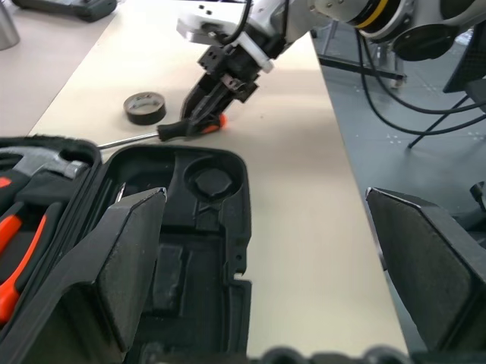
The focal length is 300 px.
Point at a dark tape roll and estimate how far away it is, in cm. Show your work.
Position in the image: (144, 108)
Edges: (124, 108), (165, 108)
Span in pixels = 165 - 124 = 41 px
Actual span ~ 4.9 cm
Distance = focal length * actual span / span in pixels = 300 * 4.9 / 41 = 35.9 cm
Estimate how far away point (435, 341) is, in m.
0.069
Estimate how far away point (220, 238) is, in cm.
25.7
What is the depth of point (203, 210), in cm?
26.9
